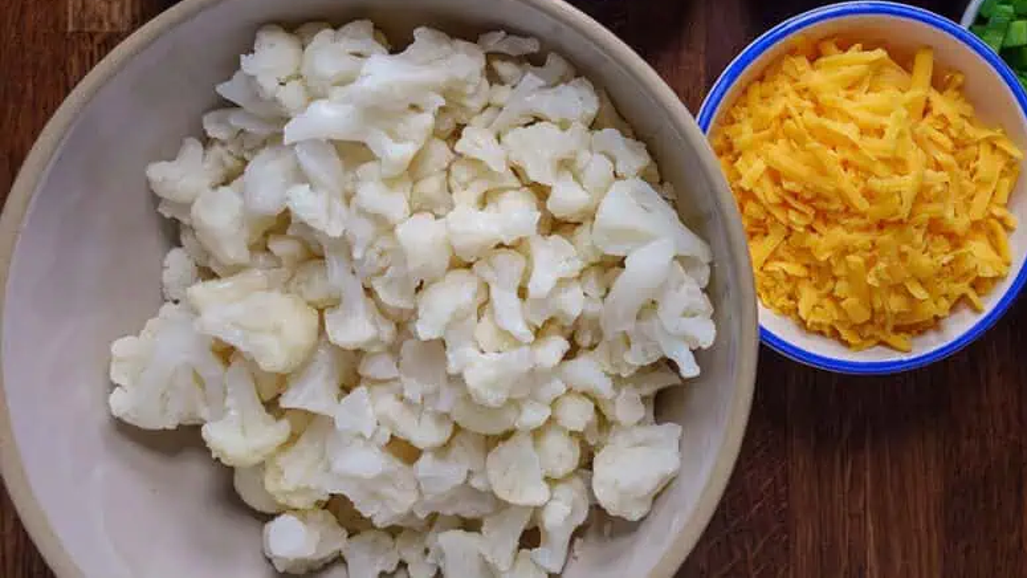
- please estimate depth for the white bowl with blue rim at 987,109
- About 58.6 cm.
